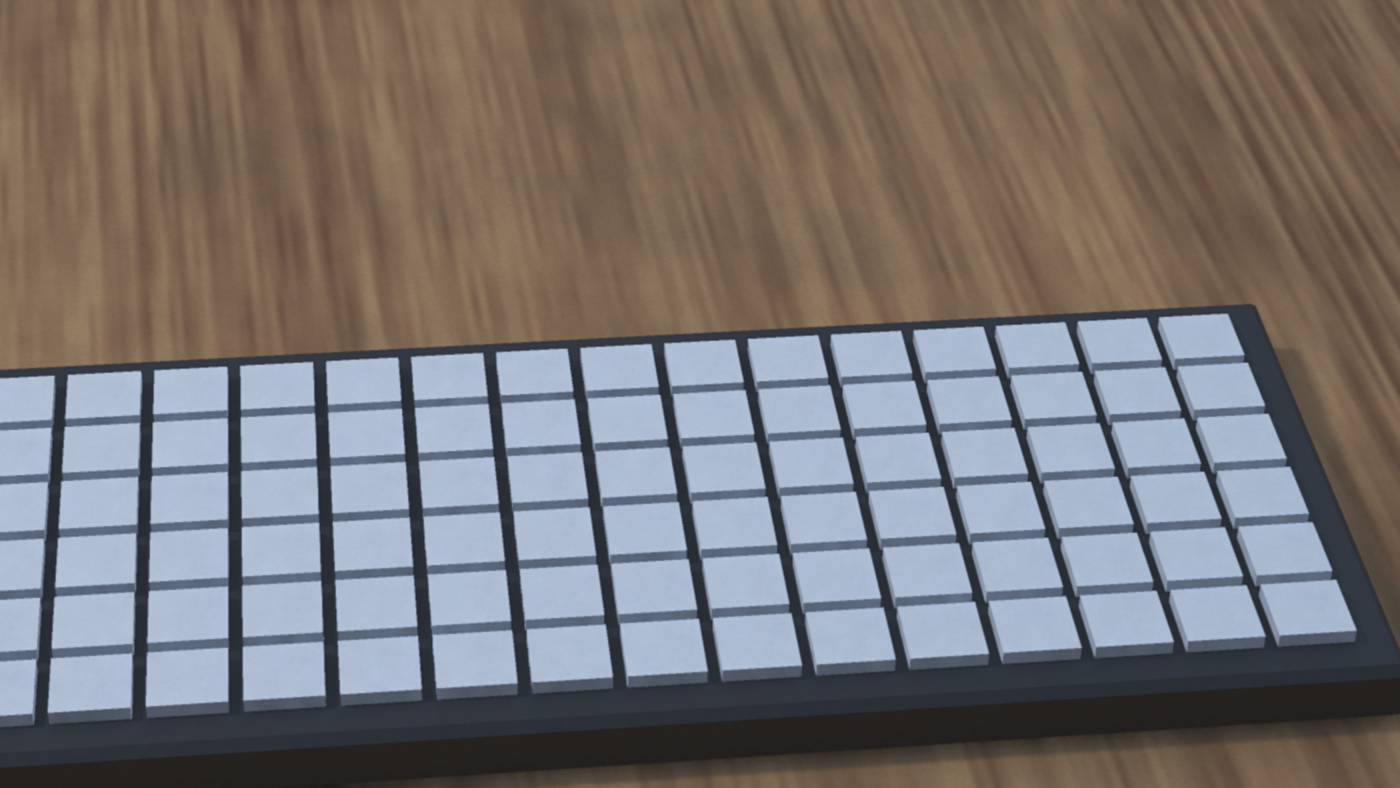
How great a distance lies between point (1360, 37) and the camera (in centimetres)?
90.8

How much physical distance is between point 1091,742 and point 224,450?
19.6 centimetres

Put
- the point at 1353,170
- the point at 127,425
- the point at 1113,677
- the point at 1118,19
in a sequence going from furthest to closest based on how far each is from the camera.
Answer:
1. the point at 1118,19
2. the point at 1353,170
3. the point at 127,425
4. the point at 1113,677

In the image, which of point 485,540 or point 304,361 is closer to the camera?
point 485,540

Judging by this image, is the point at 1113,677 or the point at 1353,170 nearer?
the point at 1113,677

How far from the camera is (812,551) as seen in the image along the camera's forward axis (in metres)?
0.708

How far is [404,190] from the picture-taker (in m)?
0.841

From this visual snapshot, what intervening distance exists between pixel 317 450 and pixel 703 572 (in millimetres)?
93

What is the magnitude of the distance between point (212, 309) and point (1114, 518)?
225 mm

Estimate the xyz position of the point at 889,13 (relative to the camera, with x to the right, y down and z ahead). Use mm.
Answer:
(51, -103, 914)

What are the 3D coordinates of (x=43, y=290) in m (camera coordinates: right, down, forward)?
(-0.156, -0.025, 0.804)

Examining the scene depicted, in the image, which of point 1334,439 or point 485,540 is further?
point 1334,439

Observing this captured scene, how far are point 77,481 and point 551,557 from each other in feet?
0.342

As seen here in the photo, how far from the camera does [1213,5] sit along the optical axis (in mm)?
920

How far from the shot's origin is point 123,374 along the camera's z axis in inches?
29.51

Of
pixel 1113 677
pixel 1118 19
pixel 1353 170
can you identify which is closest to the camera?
pixel 1113 677

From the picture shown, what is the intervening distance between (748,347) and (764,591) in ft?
0.285

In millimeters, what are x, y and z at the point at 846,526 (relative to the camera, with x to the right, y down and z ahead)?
(31, 28, 711)

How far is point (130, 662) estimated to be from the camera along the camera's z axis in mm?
673

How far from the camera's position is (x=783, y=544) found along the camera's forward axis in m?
0.711

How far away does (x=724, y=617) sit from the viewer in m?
0.687

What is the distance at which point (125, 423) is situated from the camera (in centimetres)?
73.9

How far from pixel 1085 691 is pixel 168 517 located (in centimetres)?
19.5
